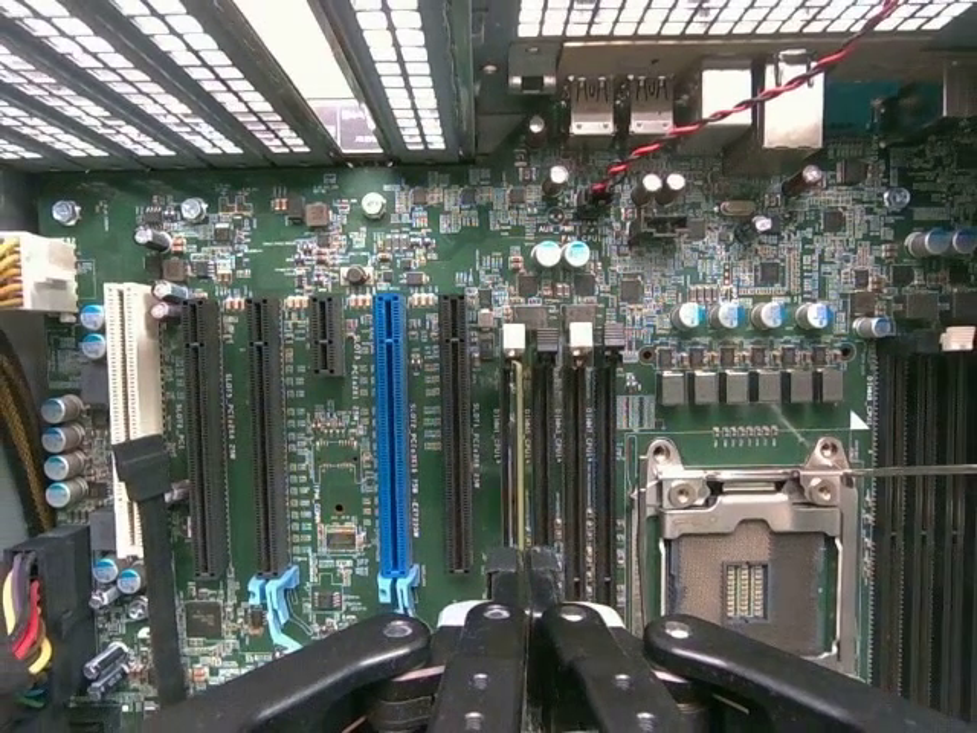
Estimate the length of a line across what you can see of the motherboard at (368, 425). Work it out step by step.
True size ≈ 26.8 cm
Edges: (66, 440), (875, 402)
Size in the image = sqrt((875 - 66)^2 + (440 - 402)^2) = 810 px
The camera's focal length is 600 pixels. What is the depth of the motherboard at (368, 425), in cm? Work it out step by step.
Distance from the camera = focal length * true size / size in the image = 600 * 26.8 / 810 = 19.9 cm
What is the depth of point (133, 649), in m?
0.203
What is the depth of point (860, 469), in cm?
18.8
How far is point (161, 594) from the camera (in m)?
0.193
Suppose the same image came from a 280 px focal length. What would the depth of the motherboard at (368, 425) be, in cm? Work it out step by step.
Distance from the camera = focal length * true size / size in the image = 280 * 26.8 / 810 = 9.3 cm
